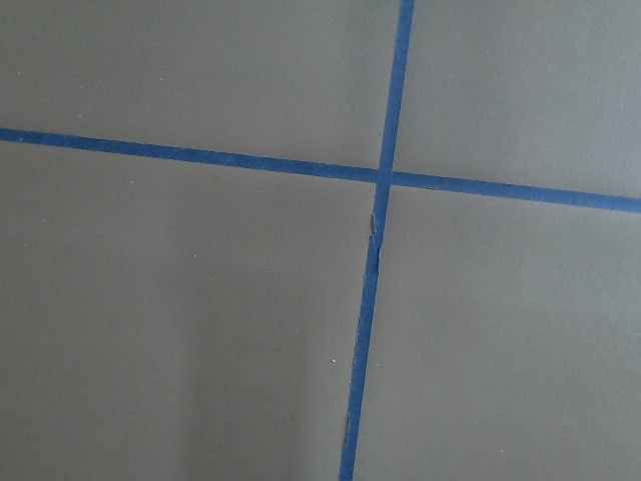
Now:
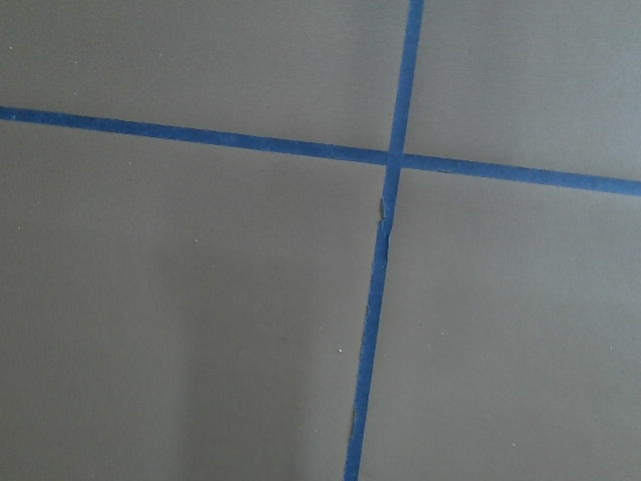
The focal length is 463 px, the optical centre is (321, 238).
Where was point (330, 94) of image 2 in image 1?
[322, 116]
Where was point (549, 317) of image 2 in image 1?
[534, 327]
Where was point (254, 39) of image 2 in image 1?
[250, 64]
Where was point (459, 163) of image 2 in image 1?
[445, 181]
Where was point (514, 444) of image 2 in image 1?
[502, 450]
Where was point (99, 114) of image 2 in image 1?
[103, 136]
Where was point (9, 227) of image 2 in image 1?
[16, 244]
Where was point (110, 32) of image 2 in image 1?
[113, 58]
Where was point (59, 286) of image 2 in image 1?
[64, 300]
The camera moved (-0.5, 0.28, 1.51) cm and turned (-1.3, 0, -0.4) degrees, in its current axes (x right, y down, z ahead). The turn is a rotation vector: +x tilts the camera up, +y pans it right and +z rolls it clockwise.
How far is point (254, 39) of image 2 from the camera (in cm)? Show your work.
Match in image 1: (250, 64)
Lens distortion: small
Corrected for the turn = (250, 64) rotated by (1.3, 0, 0.4) degrees = (251, 51)
Disparity in y = 51 - 39 = 12 px
Pixels from centre = 51 - 238 = -187 px
Depth = (focal length · move down - pixels from centre · move ahead) / disparity = (463 · 0.28 - (-187) · 1.51) / 12 = (129.64 - (-282.37)) / 12 = 412.01 / 12 = 34.3 cm
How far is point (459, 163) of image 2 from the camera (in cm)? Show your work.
Match in image 1: (445, 181)
Lens distortion: small
Corrected for the turn = (445, 181) rotated by (1.3, 0, 0.4) degrees = (446, 171)
Disparity in x = 446 - 459 = -13 px
Pixels from centre = 446 - 321 = 125 px
Depth = (focal length · move right - pixels from centre · move ahead) / disparity = (463 · (-0.5) - 125 · 1.51) / (-13) = (-231.5 - 188.75) / (-13) = -420.25 / (-13) = 32.3 cm
